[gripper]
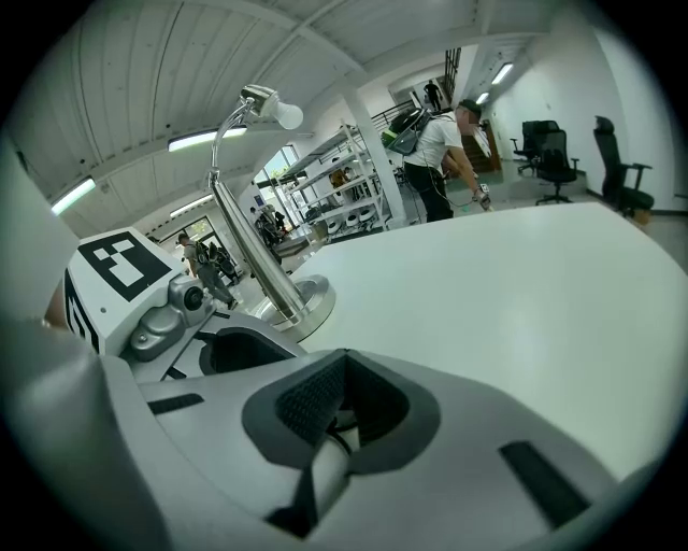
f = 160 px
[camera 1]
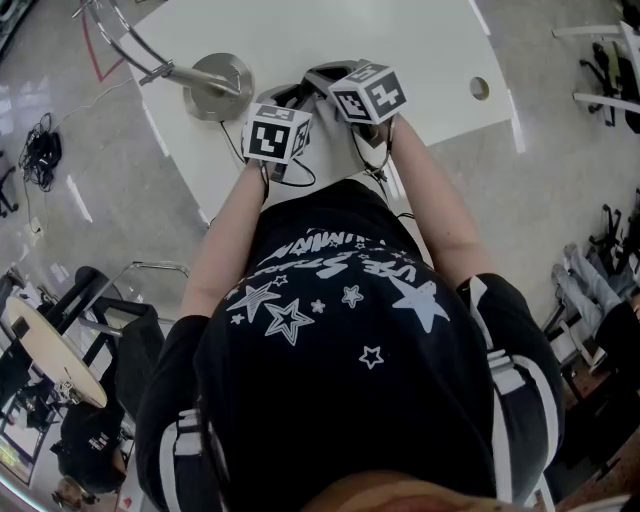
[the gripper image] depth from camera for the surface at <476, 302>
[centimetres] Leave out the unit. 14
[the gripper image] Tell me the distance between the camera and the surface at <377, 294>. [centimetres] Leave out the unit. 23
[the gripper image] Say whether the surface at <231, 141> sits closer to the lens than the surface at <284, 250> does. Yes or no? yes
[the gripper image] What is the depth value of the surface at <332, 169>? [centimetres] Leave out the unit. 288
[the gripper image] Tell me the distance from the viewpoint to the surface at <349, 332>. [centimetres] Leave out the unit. 19
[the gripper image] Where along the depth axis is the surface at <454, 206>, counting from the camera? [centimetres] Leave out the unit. 244
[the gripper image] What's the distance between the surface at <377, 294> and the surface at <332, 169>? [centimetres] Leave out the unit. 336
